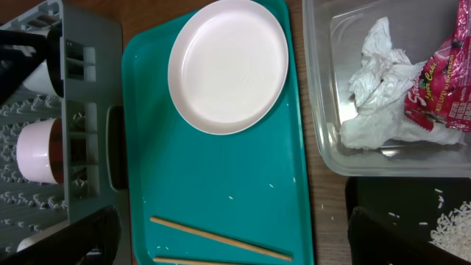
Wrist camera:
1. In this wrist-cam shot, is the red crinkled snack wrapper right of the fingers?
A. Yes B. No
A.
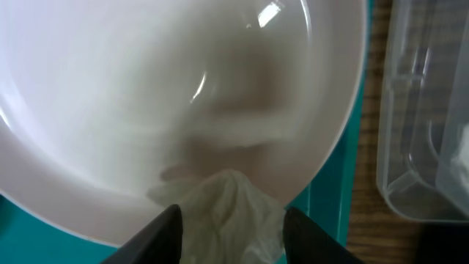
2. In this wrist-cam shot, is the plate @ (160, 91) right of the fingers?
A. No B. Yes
A.
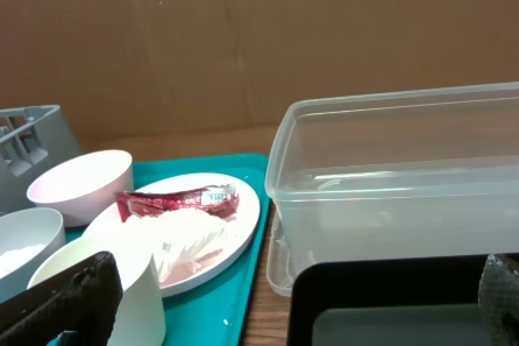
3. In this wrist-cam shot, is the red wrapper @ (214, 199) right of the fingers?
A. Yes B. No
B.
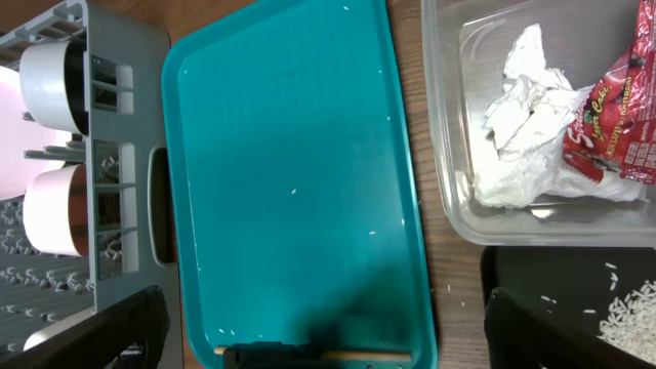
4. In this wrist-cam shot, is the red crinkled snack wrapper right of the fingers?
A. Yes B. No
A.
